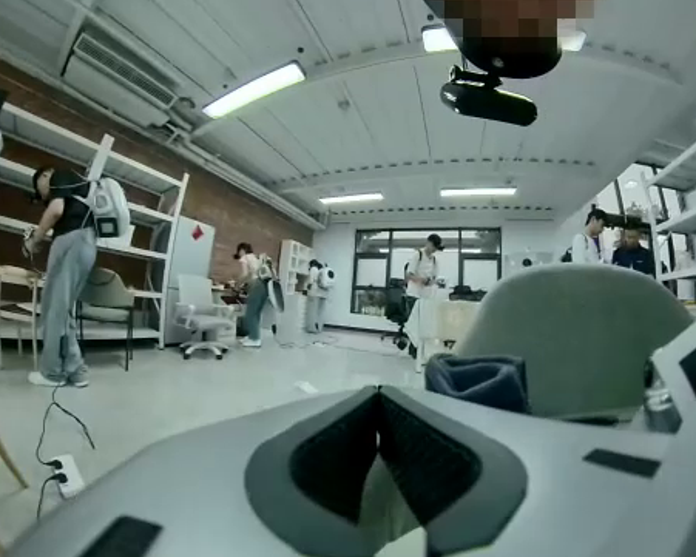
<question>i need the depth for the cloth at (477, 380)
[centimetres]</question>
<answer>About 13.3cm</answer>
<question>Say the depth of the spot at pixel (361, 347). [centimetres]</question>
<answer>About 353.2cm</answer>
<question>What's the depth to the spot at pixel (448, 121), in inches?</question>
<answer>About 88.9in</answer>
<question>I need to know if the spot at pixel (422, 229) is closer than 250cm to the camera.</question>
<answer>No</answer>
